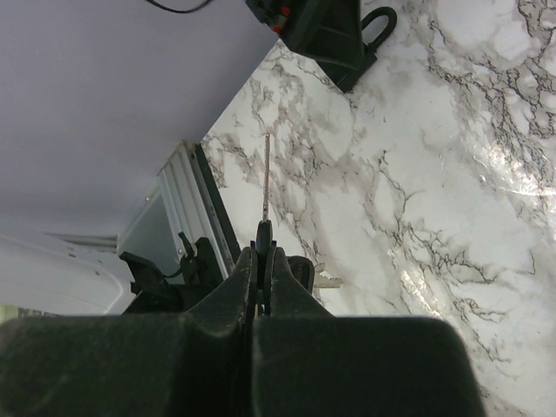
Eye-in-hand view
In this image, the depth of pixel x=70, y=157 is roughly 0.534 m.
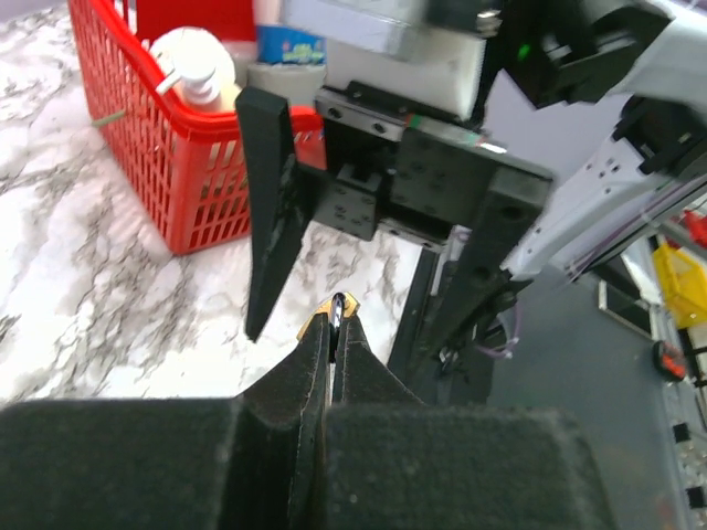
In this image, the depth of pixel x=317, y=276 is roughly 0.608 m.
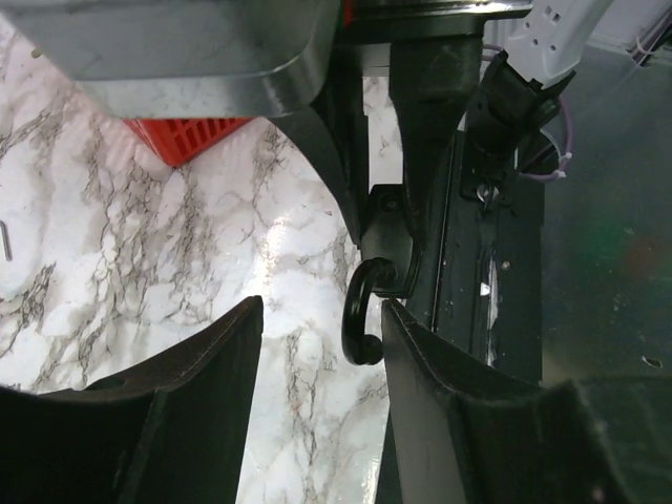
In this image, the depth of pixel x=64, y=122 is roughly 0.499 m.
